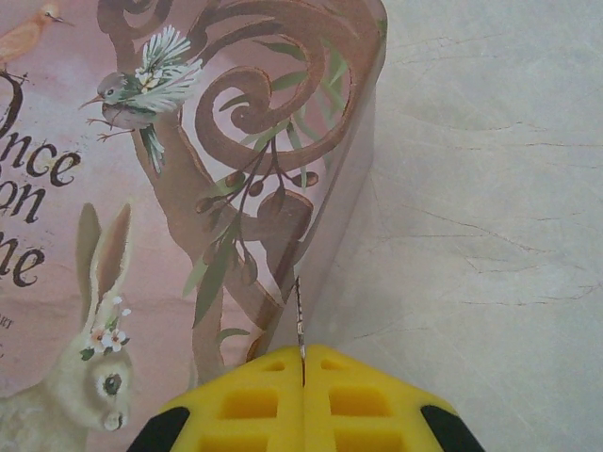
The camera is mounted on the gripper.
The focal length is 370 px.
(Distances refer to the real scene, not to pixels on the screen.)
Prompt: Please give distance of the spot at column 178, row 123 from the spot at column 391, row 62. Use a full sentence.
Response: The spot at column 391, row 62 lies at a distance from the spot at column 178, row 123 of about 0.133 metres.

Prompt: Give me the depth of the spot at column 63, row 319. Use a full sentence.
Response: The camera sees the spot at column 63, row 319 at a depth of 0.091 metres.

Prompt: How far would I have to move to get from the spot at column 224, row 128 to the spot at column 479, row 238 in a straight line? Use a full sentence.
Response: The straight-line distance between the spot at column 224, row 128 and the spot at column 479, row 238 is 0.122 metres.

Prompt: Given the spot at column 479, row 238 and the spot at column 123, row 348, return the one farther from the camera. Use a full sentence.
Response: Measured from the camera, the farther of the spot at column 479, row 238 and the spot at column 123, row 348 is the spot at column 479, row 238.

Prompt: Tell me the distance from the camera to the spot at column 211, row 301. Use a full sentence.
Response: From where the picture was taken, the spot at column 211, row 301 is about 0.087 metres away.

